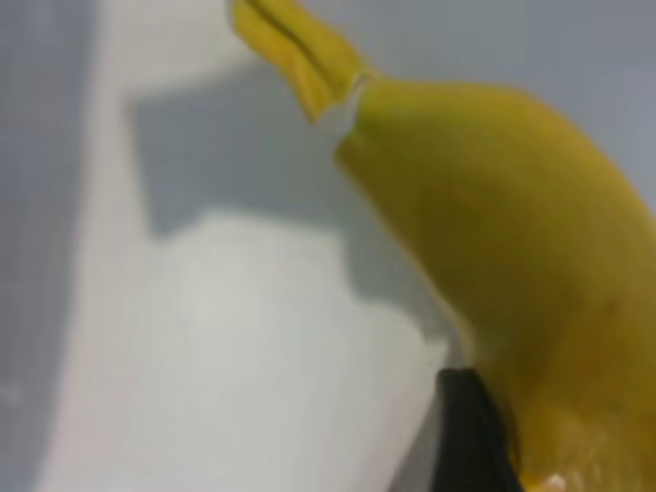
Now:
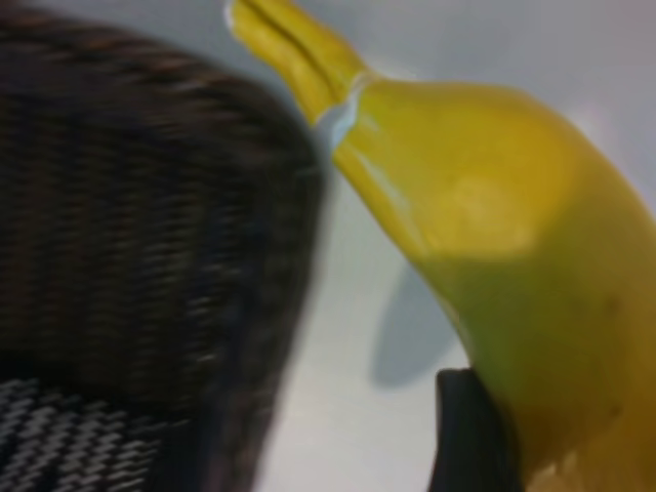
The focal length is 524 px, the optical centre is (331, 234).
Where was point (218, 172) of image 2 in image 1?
out of view
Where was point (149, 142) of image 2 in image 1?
out of view
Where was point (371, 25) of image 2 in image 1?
out of view
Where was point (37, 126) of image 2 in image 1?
out of view
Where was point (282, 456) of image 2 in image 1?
out of view
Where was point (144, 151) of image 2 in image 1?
out of view
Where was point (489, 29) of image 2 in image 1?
out of view
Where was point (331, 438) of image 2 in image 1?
out of view
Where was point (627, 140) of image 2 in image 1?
out of view
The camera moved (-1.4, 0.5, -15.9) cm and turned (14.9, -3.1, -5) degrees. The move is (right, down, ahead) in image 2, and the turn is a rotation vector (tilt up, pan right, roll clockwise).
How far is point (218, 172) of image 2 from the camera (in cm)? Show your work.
Match in image 1: out of view, so can't triangulate
Depth by eye: about 28.2 cm
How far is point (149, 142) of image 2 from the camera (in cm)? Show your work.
Match in image 1: out of view, so can't triangulate
Depth by eye: about 28.2 cm
